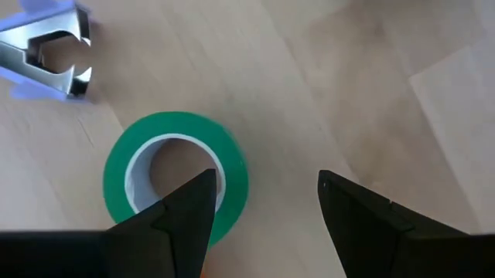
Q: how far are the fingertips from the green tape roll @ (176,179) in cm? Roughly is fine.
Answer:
Distance is 5 centimeters.
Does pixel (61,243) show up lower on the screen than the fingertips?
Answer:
Yes.
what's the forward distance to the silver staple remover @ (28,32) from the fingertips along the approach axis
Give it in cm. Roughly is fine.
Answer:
2 centimeters more.
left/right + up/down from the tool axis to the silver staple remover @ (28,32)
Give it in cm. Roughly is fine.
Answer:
Move the gripper 11 centimeters to the left and 6 centimeters up.
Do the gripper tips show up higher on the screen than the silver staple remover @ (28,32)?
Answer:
No.
